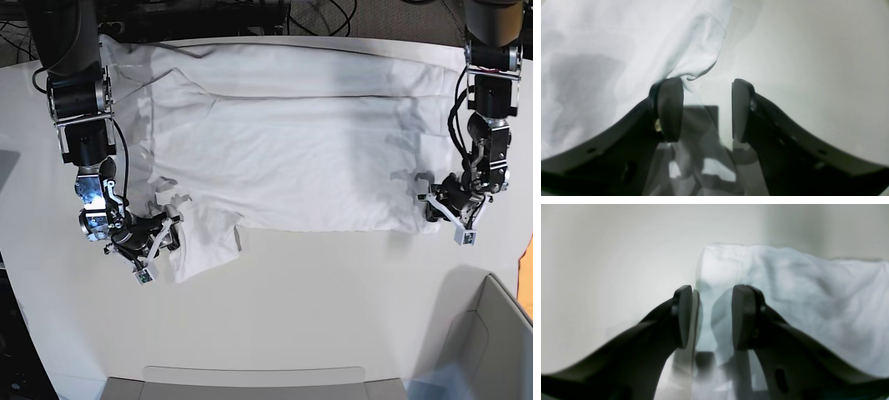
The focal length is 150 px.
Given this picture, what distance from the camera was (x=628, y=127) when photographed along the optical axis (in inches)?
2.62

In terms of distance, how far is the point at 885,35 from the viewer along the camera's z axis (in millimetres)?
115
